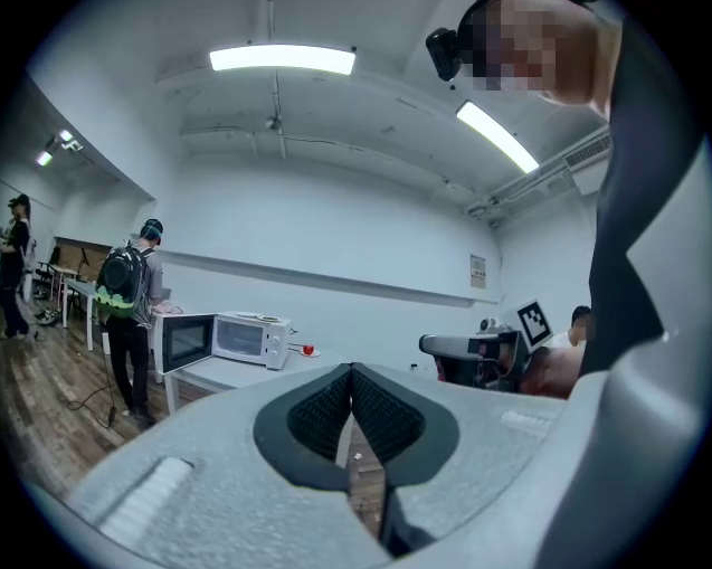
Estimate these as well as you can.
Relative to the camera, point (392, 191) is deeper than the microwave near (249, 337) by 4.8 ft.
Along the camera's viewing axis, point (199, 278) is 5.7 ft out.
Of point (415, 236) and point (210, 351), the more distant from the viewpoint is point (415, 236).
